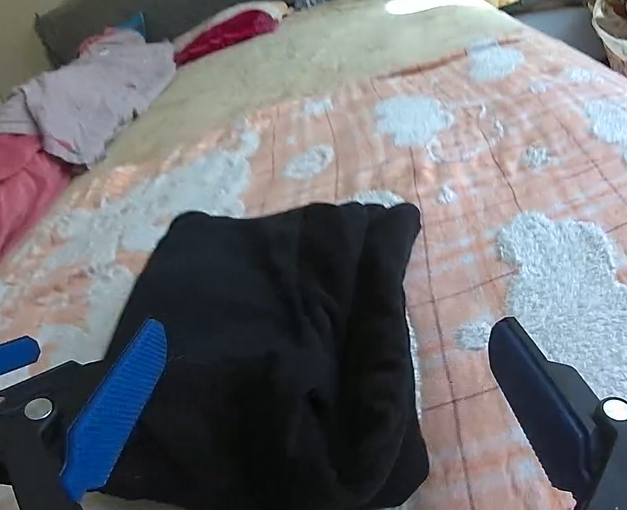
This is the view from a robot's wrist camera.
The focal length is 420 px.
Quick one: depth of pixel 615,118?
Approximately 0.316 m

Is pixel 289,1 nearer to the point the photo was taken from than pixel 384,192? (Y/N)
N

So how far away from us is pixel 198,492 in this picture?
Approximately 0.173 m

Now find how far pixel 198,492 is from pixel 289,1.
Approximately 1.986 m

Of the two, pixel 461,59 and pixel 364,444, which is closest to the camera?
Pixel 364,444

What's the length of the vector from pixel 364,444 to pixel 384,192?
Approximately 0.258 m

